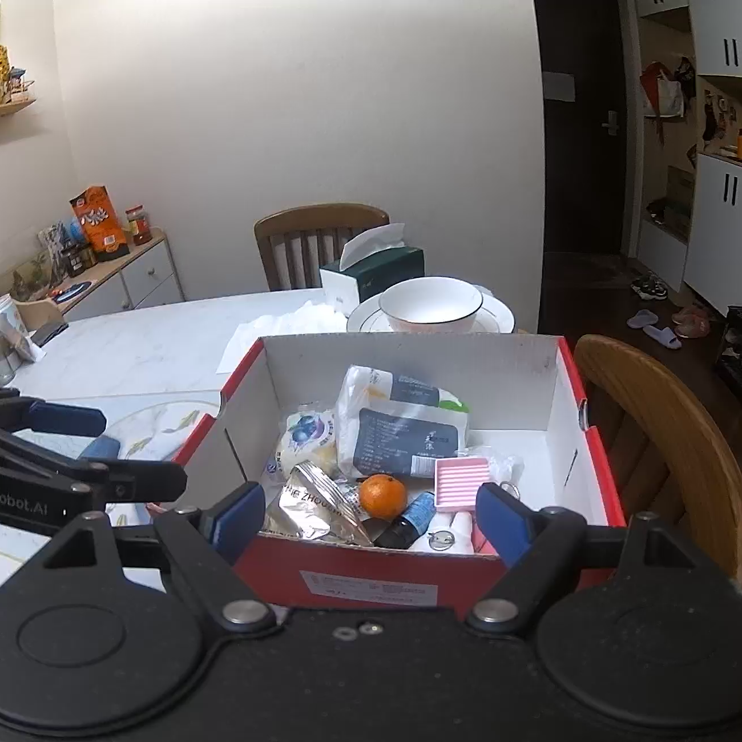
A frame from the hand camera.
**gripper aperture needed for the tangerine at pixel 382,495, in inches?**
My estimate is 1.5 inches.

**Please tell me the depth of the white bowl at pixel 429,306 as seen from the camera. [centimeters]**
I'd estimate 49.5 centimeters.

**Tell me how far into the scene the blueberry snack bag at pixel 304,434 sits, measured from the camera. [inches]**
Depth: 14.3 inches.

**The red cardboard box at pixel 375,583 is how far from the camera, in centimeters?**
About 22.2 centimeters from the camera.

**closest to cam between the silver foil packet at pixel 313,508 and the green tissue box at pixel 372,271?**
That would be the silver foil packet.

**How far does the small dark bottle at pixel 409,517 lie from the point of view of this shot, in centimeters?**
Its depth is about 30.9 centimeters.

